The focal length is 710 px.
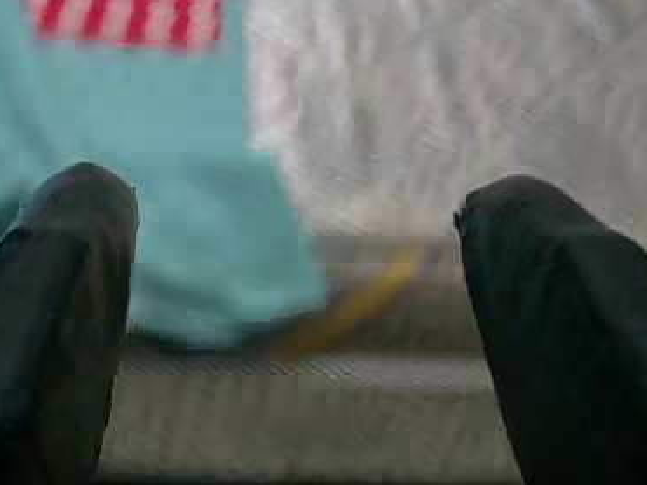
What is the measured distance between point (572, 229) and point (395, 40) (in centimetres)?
46.5

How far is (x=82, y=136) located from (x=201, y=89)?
0.094 meters

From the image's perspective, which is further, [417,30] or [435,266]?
[417,30]

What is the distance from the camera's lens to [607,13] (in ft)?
1.996

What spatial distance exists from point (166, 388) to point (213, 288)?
94 mm

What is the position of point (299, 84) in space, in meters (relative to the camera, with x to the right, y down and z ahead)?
(-0.016, -0.105, 0.463)

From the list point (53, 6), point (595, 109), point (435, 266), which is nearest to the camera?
point (435, 266)

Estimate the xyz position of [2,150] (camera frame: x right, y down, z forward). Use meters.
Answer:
(-0.163, -0.046, 0.344)

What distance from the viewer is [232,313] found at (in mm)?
337

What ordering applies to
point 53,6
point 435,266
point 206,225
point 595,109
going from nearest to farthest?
point 206,225, point 435,266, point 53,6, point 595,109

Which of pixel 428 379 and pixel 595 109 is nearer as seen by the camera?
pixel 428 379

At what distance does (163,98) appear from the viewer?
16.35 inches

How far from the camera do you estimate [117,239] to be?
0.086 metres

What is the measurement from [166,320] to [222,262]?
0.038 metres

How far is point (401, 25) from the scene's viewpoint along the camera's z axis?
0.539m

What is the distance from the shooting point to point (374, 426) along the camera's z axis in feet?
1.465

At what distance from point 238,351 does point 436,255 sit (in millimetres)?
117

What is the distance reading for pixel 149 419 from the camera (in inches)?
16.57

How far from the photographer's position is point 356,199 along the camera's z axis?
40.3 cm

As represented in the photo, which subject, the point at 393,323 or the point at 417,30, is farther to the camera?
the point at 417,30

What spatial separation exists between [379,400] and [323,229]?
0.366ft

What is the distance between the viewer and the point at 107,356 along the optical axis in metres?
0.082

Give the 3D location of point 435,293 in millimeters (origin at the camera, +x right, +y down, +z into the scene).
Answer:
(59, 26, 391)
